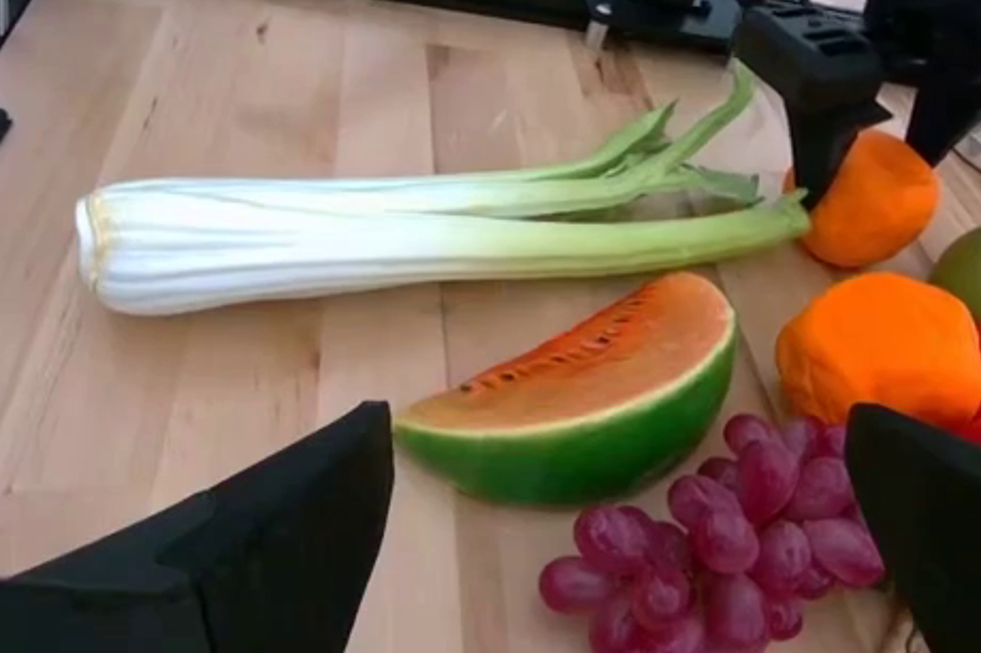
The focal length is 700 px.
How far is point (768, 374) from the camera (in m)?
0.306
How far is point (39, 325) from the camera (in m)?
0.232
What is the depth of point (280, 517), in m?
0.070
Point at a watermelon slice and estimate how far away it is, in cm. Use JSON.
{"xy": [579, 419], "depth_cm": 21.9}
